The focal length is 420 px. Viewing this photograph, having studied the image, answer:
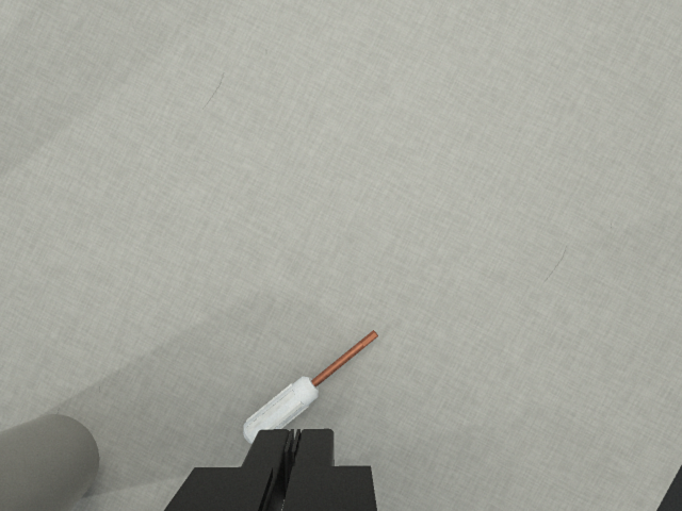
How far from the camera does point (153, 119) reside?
9.71 inches

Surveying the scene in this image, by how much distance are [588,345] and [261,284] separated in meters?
0.193

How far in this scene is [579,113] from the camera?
0.789 feet

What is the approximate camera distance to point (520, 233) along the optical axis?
243 millimetres

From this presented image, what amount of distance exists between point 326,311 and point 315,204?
2.46 inches

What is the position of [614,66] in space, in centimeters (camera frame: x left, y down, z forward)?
(-15.5, -10.7, 23.9)

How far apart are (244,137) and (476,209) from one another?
14.1cm

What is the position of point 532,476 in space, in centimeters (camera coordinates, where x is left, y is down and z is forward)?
(-11.1, 12.9, 24.6)

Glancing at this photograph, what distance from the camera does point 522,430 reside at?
0.245m

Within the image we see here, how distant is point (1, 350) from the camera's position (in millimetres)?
252

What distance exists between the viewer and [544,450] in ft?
0.805

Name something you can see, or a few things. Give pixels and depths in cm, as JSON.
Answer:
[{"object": "screwdriver", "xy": [296, 396], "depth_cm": 23.3}]

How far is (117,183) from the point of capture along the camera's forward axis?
248mm

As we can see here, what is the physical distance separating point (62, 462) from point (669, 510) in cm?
64.8

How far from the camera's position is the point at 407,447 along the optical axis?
247 millimetres
